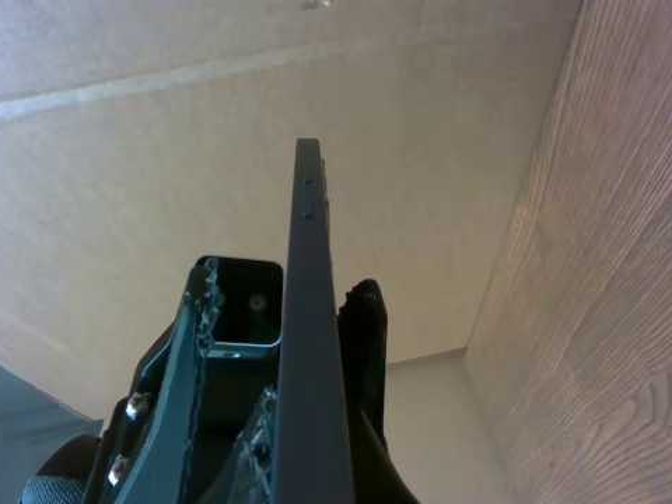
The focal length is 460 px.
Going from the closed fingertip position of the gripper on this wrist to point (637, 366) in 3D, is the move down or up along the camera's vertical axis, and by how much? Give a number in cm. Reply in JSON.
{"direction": "down", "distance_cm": 7.2}

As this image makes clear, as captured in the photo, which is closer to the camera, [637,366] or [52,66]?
[52,66]

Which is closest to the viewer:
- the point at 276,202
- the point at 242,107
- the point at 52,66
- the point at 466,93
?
the point at 52,66

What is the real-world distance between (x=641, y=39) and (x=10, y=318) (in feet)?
2.41

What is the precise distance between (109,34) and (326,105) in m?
0.19

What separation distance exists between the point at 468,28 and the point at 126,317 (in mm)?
546

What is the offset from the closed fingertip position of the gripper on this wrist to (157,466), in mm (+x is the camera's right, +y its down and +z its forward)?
(-39, 16, 10)

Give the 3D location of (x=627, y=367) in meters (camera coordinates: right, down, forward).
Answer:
(0.284, 0.112, 0.447)

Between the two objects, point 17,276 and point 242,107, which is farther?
point 17,276

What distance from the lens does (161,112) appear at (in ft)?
1.30

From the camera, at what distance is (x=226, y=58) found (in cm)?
37.1

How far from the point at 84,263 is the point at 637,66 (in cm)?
57.7

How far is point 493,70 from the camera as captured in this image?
1.420ft

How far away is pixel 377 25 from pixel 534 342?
0.47 meters

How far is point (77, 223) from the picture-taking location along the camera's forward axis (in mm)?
475

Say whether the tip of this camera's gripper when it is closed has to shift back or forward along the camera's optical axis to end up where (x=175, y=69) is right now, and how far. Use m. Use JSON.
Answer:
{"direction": "forward", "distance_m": 0.275}

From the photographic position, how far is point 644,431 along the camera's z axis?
444 mm

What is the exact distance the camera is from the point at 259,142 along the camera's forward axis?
44.3cm

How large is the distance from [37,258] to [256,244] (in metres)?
0.25

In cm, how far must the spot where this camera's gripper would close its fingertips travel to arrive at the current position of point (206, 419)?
8.1

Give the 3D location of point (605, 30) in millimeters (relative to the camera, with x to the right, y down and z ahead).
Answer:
(220, -181, 373)

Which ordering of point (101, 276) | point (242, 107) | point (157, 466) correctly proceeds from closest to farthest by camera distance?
point (157, 466) → point (242, 107) → point (101, 276)

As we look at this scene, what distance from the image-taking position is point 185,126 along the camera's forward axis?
0.41m

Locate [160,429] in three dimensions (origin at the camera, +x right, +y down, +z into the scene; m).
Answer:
(-0.042, 0.042, 0.106)

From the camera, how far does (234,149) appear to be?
17.43 inches

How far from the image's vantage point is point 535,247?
56.9 centimetres

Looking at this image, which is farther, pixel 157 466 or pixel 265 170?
pixel 265 170
